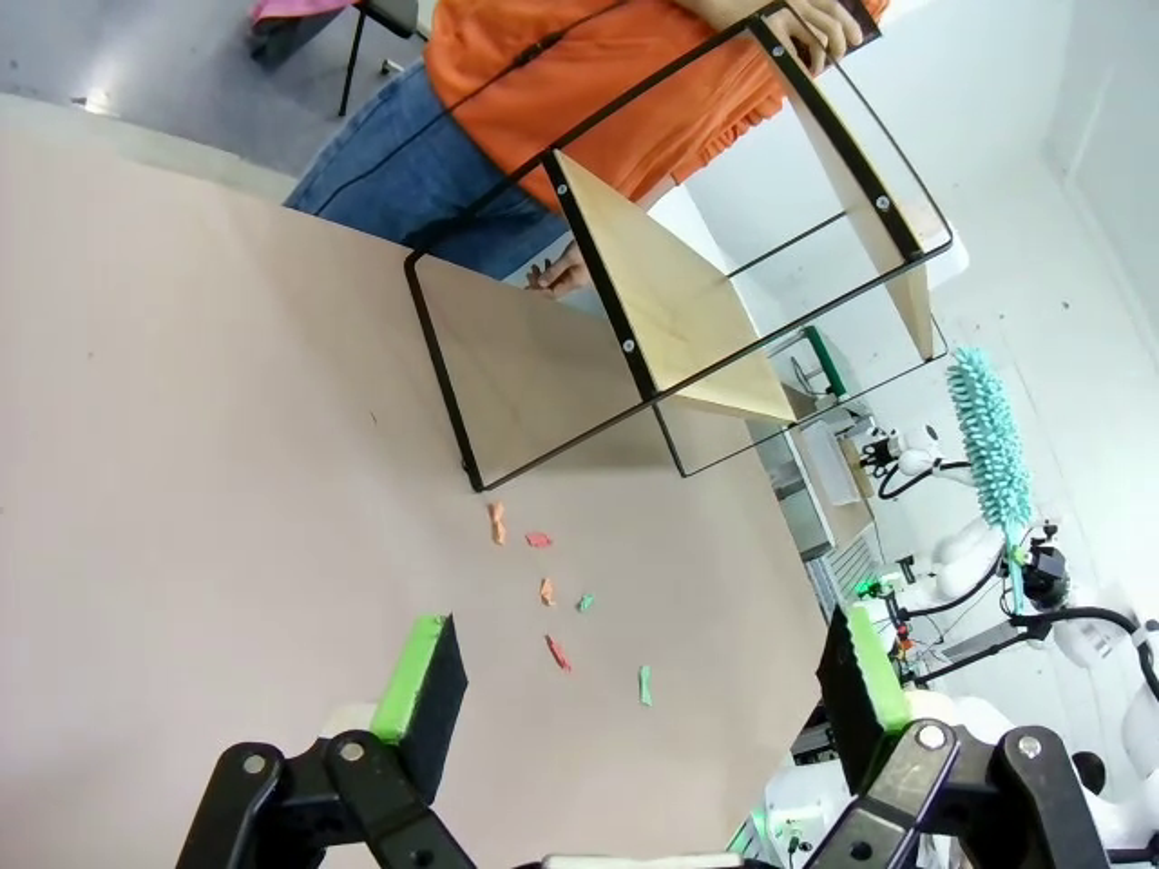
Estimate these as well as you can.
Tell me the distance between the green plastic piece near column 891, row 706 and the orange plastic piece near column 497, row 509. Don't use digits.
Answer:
forty centimetres
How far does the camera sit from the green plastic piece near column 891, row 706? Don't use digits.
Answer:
ten centimetres
